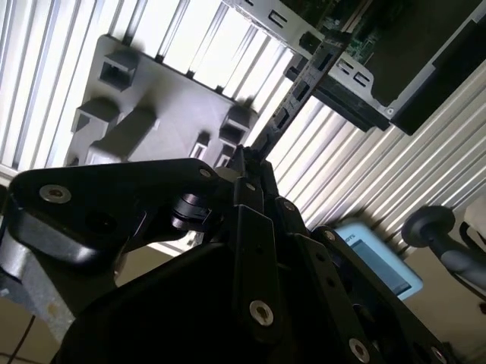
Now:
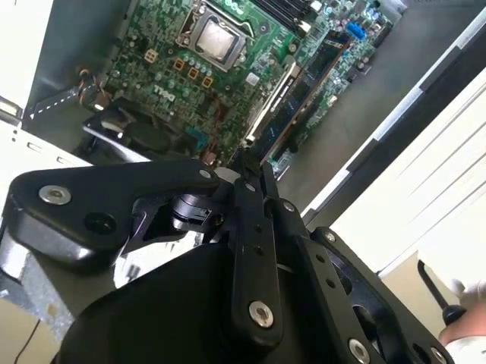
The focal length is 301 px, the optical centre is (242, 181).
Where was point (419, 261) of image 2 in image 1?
[462, 224]
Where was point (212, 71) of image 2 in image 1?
out of view
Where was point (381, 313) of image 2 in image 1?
on the gripper
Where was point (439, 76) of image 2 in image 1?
out of view
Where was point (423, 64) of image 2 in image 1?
out of view
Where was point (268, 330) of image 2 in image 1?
on the gripper
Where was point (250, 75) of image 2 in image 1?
out of view
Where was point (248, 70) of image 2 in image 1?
out of view
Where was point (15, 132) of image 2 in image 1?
out of view
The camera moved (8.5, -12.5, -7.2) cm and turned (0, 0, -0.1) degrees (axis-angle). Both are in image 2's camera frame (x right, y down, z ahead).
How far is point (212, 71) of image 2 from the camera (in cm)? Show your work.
In image 1: out of view, so can't triangulate
Estimated depth ≈ 34.8 cm
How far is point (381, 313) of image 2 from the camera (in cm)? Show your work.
In image 1: it moves with the camera, so can't triangulate
Estimated depth ≈ 8.9 cm
